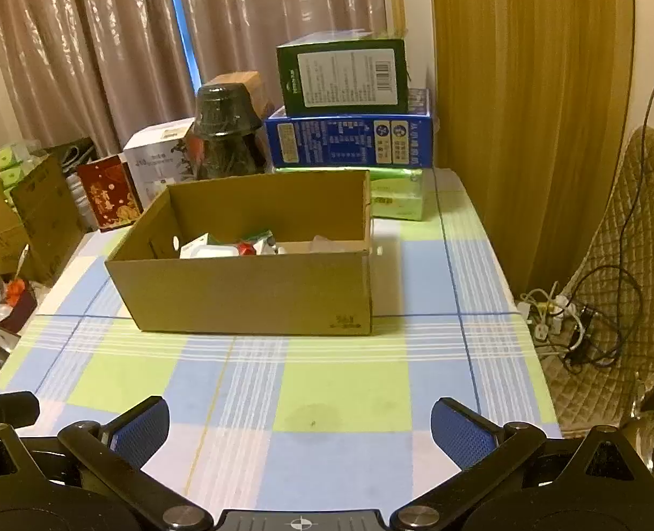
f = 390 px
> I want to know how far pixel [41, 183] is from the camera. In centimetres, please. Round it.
around 121 cm
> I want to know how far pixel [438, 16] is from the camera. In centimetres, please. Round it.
around 67 cm
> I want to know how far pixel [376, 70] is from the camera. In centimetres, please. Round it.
around 57 cm
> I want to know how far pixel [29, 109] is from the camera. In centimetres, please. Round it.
around 154 cm
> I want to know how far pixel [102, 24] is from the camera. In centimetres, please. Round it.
around 130 cm
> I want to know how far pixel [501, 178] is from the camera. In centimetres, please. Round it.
around 87 cm
